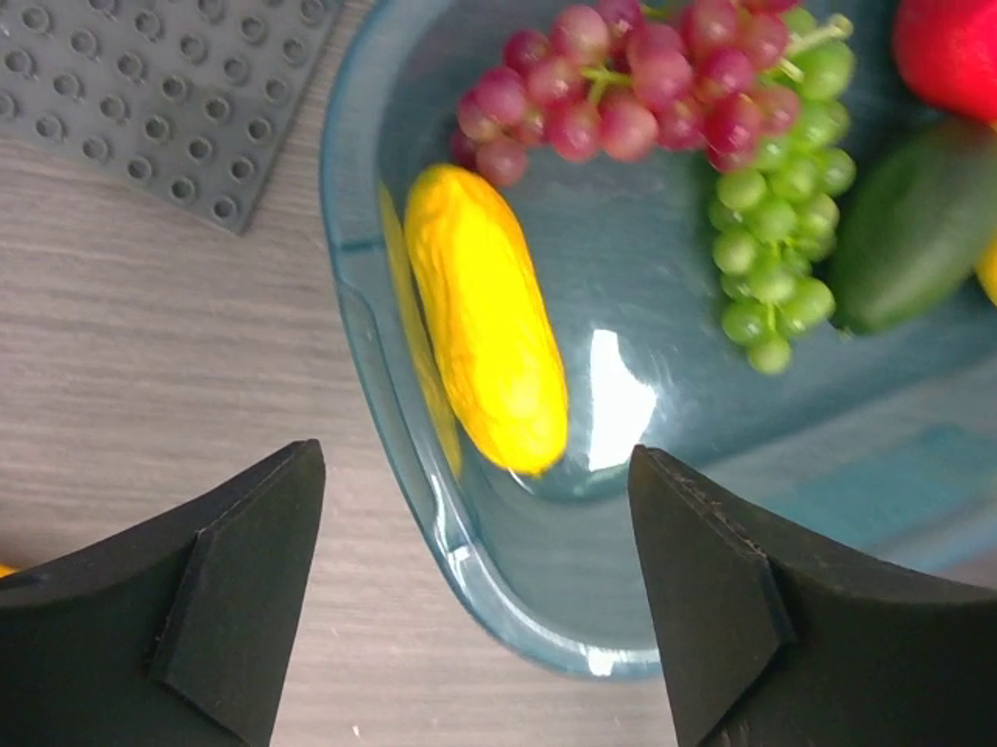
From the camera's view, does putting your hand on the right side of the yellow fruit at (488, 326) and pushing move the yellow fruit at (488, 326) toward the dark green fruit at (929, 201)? No
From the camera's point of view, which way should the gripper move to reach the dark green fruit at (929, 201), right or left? Right
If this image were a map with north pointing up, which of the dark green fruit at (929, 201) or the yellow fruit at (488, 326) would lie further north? The dark green fruit
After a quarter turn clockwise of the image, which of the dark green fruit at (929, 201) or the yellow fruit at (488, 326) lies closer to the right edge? The dark green fruit
